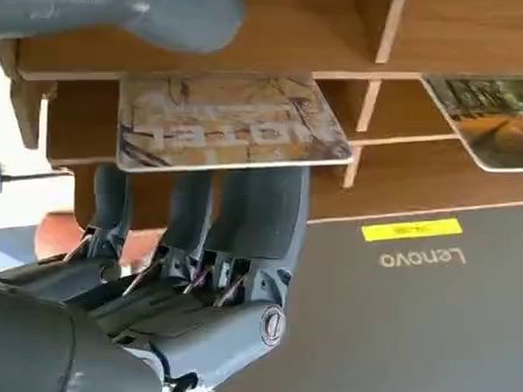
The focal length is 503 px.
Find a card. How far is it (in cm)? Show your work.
Position in the image: (232, 122)
Edges: (117, 124), (334, 116)
Span in the image = sqrt((334 - 117)^2 + (124 - 116)^2) = 217 px
True span: about 5.3 cm
Distance from the camera = focal length * true span / span in the image = 503 * 5.3 / 217 = 12.3 cm
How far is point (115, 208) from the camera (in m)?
0.168
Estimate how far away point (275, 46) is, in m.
0.143
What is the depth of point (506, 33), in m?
0.160
